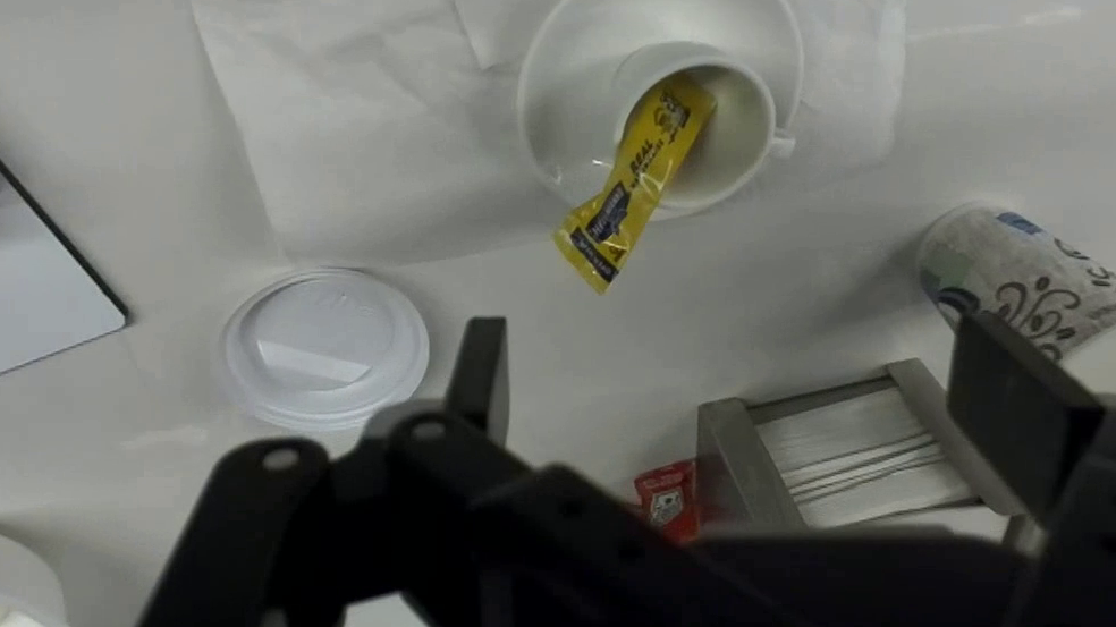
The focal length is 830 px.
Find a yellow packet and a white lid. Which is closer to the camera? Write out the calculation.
Yellow packet: at (600, 230), depth ≈ 28.9 cm
White lid: at (328, 330), depth ≈ 38.7 cm
Compare the depths: 28.9 < 38.7
Answer: yellow packet
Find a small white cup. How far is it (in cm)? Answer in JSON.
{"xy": [741, 137], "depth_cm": 32.9}
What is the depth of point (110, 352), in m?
0.373
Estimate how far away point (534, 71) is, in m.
0.327
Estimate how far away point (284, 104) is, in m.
0.321
